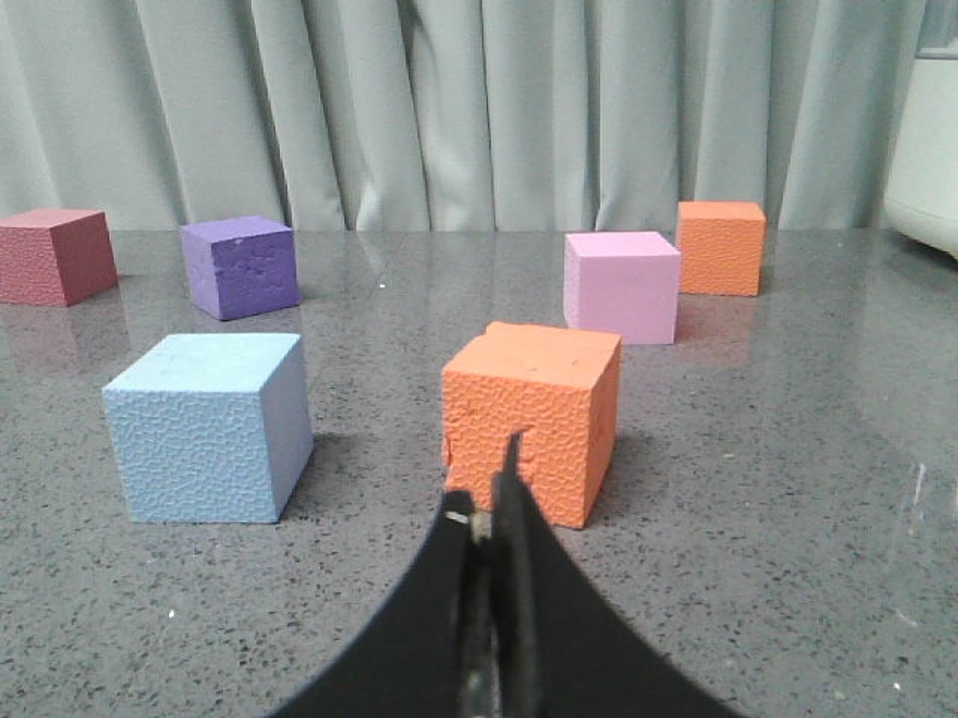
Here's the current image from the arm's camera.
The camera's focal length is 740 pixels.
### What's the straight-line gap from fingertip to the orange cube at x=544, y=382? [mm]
approx. 158 mm

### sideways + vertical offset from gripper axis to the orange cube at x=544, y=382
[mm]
right 22 mm, down 39 mm

